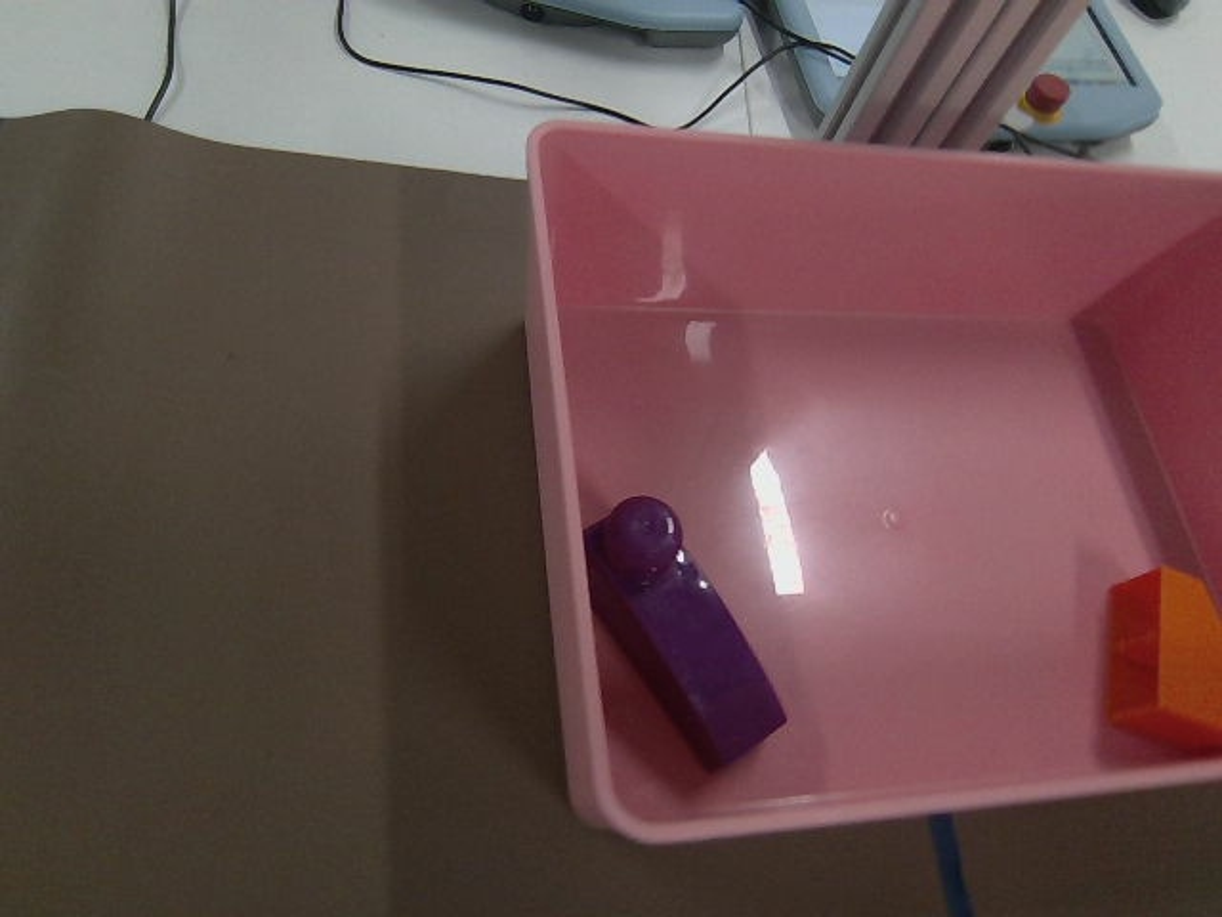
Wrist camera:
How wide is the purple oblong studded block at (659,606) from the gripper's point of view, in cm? 3.8
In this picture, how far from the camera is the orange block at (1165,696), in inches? 13.3
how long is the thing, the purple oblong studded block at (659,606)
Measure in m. 0.095
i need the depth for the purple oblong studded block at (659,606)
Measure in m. 0.304
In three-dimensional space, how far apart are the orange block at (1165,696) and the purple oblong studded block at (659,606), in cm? 20.2
